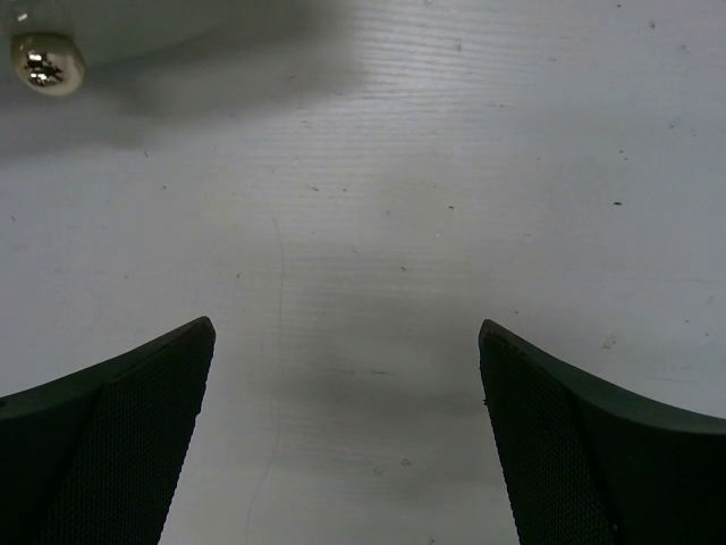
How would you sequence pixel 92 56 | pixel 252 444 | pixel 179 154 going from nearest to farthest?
pixel 92 56 → pixel 179 154 → pixel 252 444

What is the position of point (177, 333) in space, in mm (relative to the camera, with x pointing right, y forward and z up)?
(-53, 126, -15)

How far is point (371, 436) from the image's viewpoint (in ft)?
0.768

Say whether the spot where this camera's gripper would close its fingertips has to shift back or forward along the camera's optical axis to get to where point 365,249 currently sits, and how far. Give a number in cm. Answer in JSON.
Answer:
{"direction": "forward", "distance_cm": 6.7}

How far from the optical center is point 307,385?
0.761ft

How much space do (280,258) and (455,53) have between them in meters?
0.124

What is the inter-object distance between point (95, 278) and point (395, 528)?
21.0 centimetres

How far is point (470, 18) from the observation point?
194mm

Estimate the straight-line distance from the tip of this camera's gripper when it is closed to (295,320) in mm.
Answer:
82

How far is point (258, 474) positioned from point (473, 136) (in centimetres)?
20.8

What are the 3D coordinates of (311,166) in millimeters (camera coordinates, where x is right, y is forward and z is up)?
(-25, 211, 54)

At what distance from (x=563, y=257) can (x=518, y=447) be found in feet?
0.410

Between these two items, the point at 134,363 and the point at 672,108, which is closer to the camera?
the point at 134,363

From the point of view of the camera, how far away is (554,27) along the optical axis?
192mm

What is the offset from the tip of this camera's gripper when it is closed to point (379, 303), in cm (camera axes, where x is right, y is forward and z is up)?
(1.4, 7.1, 0.4)

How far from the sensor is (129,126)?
0.215m

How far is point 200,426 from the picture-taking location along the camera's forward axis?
24.1cm

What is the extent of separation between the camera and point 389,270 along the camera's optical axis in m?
0.217

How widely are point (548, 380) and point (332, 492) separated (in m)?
0.185

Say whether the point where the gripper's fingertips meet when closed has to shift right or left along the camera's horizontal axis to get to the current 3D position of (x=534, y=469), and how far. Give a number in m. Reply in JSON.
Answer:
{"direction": "right", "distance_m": 0.045}

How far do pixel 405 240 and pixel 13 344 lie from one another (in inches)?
8.77

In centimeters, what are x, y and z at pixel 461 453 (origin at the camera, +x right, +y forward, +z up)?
(5.1, 23.2, -9.1)

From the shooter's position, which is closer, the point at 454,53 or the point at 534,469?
the point at 534,469

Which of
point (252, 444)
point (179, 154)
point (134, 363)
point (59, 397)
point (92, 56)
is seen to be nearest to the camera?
point (59, 397)

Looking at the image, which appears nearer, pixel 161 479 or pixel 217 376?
pixel 161 479

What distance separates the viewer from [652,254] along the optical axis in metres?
0.205

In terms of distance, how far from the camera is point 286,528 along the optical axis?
0.249m
